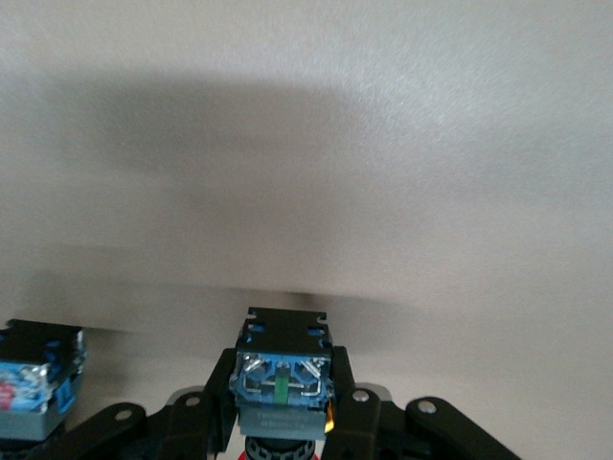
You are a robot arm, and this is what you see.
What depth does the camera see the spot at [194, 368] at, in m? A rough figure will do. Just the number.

0.18

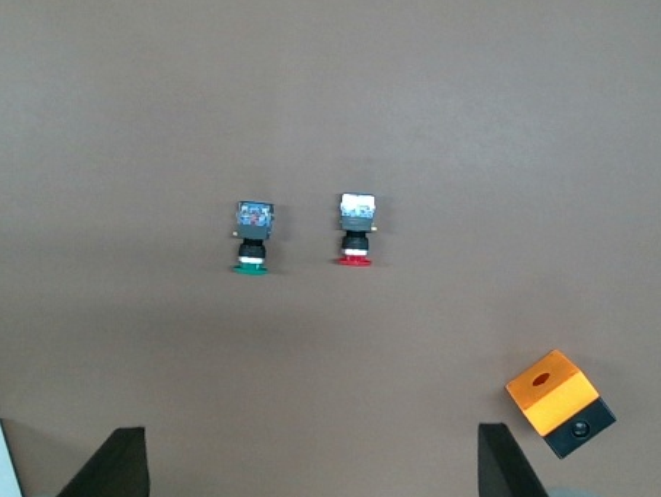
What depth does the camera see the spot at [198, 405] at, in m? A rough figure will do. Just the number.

0.66

